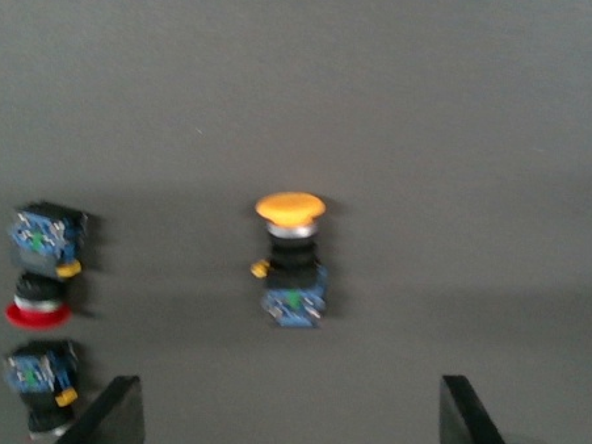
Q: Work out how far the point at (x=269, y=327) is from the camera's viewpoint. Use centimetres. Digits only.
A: 34.9
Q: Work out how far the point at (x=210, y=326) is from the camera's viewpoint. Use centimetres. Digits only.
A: 35.5
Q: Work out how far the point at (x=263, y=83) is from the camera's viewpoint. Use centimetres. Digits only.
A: 30.5
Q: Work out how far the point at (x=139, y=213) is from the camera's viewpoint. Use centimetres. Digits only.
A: 34.0
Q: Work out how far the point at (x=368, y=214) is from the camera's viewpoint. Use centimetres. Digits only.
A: 31.9
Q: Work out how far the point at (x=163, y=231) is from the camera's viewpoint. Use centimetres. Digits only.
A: 34.1
